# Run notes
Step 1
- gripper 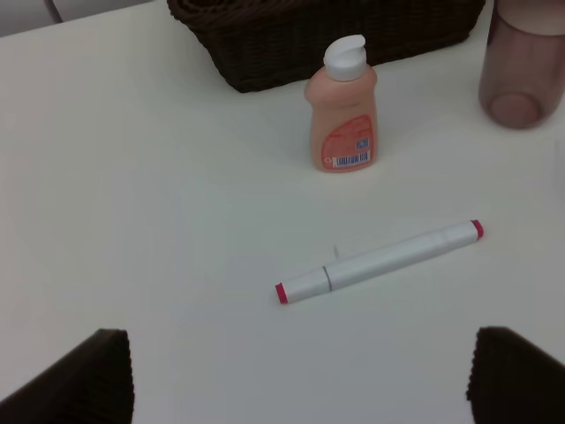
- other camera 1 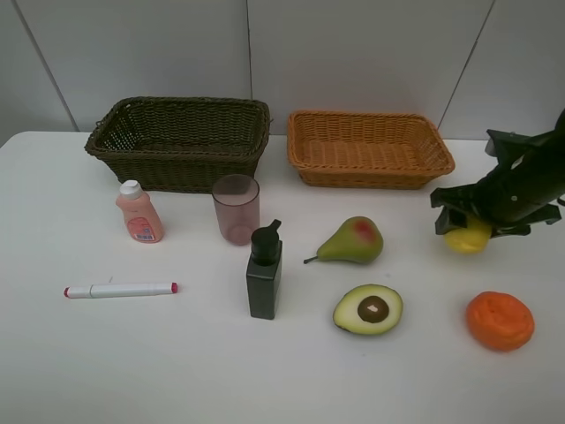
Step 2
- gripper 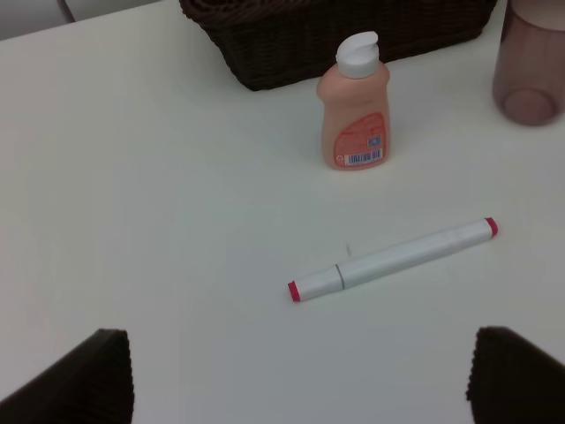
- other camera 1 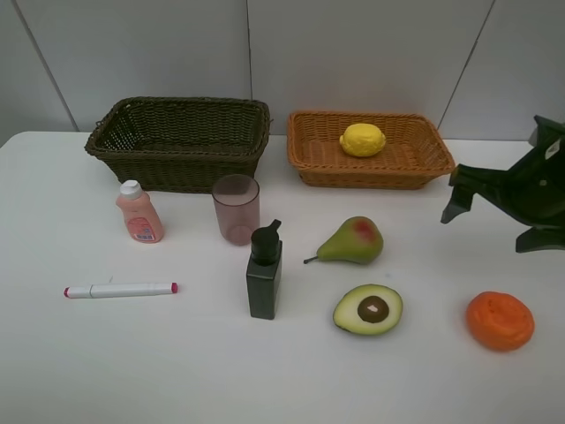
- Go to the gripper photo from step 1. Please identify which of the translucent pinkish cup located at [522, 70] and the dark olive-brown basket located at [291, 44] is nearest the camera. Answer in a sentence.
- The translucent pinkish cup is the nearer one.
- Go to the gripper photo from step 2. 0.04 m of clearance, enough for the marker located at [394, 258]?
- Yes
